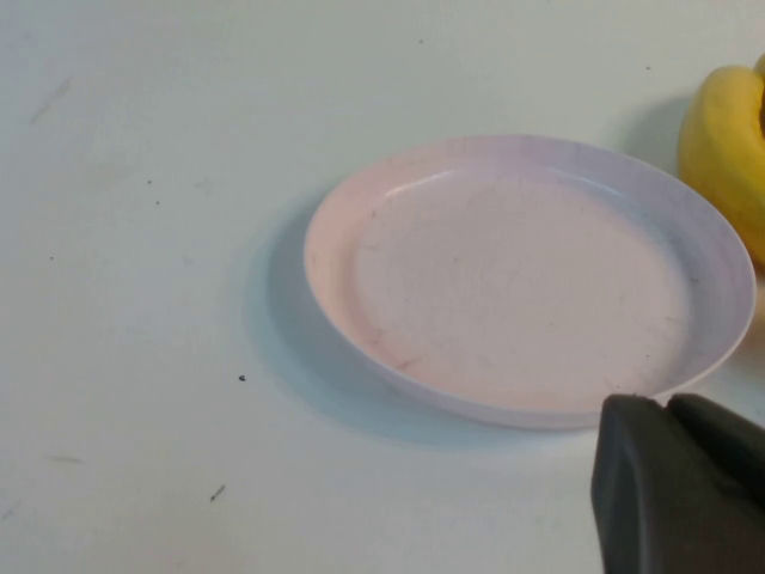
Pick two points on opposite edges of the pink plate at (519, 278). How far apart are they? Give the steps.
Physical size ≈ 18.1 cm
Opposite edges: (308, 281), (754, 281)
Apparent size = 754 − 308 = 446 px
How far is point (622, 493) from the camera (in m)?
0.078
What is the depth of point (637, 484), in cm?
7.9
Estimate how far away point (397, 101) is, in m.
0.459
